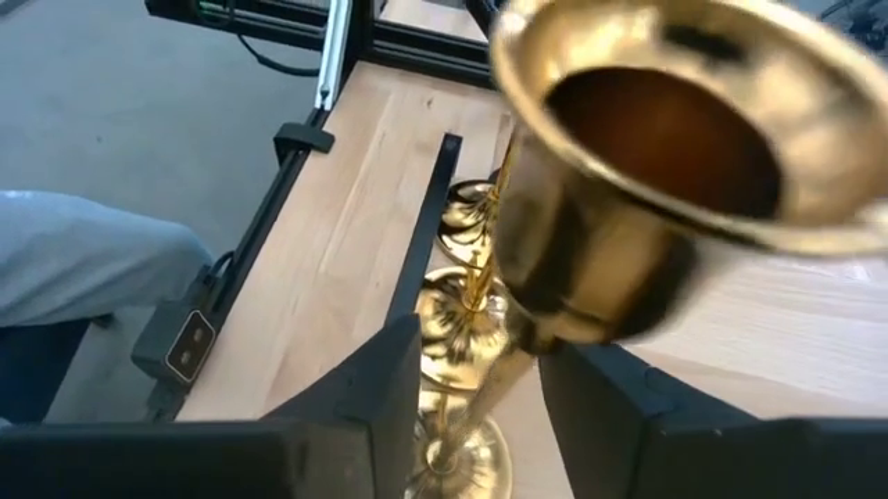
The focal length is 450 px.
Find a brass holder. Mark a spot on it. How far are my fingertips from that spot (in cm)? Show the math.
Where the fingertips would meet: at (484, 328), depth ≈ 10.9 cm
Brass holder: at (461, 284), depth ≈ 23.3 cm
Forward = object depth − fingertip depth = 23.3 − 10.9 = 12.4 cm
Right of the fingertips ≈ 0.0 cm
Down from the fingertips ≈ -0.1 cm
Distance = √(forward² + right² + down²) = √(12.4² + 0.0² + (-0.1)²) = 12.4 cm
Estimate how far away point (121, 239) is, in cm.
67.1
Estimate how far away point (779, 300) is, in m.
0.273
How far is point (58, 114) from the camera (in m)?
1.539
